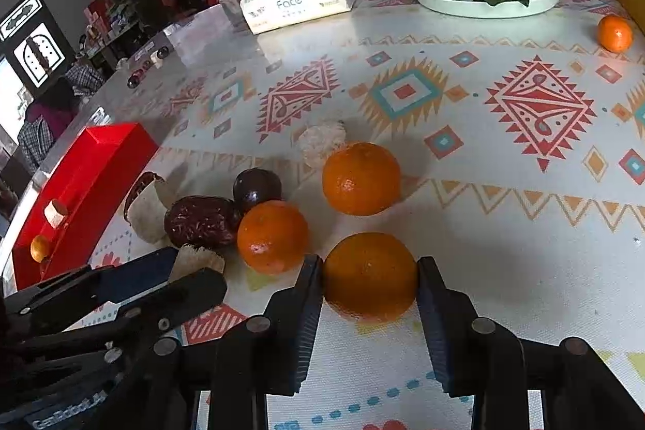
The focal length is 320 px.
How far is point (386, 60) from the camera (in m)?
0.244
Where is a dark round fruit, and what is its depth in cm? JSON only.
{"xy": [257, 185], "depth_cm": 16.2}
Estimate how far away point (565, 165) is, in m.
0.142
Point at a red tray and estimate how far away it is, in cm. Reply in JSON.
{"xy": [105, 171], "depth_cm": 21.8}
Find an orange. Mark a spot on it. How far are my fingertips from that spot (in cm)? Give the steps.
Where the fingertips would meet: at (369, 269), depth ~ 12.9 cm
Orange: at (361, 176), depth ~ 13.6 cm
Ahead = object depth - fingertip depth = 13.6 - 12.9 = 0.7 cm
Right of the fingertips ~ -0.3 cm
Down from the fingertips ~ -3.9 cm
Distance = sqrt(ahead**2 + right**2 + down**2) = sqrt(0.7**2 + (-0.3)**2 + (-3.9)**2) = 4.0 cm
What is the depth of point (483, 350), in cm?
6.9
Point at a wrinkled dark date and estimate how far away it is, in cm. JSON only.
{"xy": [197, 220], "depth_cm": 14.8}
